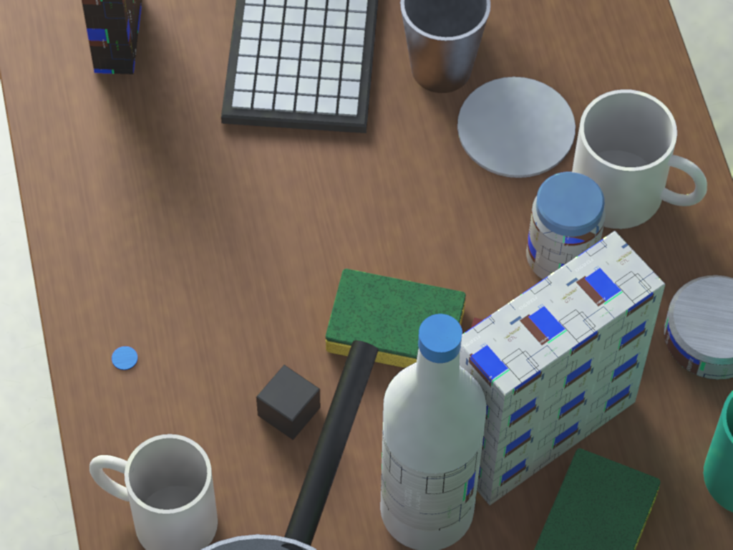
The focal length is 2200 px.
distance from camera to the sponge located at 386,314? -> Roughly 1.85 metres.
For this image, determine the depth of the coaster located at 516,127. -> 1.97 metres, roughly.
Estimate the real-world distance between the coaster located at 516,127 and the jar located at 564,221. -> I get 0.18 metres.
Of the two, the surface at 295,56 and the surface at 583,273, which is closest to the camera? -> It looks like the surface at 583,273 is nearer.
